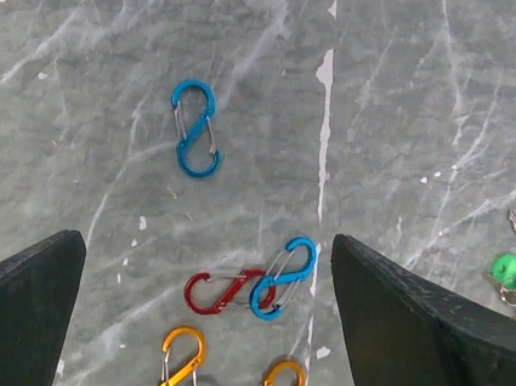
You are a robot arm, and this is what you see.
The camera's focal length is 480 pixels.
Query: To pan the camera from the red clip seen at (248, 273) toward the green key tag seen at (508, 267), which way should it turn, left or right?
A) right
B) left
Result: A) right
Query: If a cloth is pulled across the picture starting from the right edge, which gets covered first: the blue clip seen at (190, 136) or the green key tag seen at (508, 267)?
A) the green key tag
B) the blue clip
Result: A) the green key tag
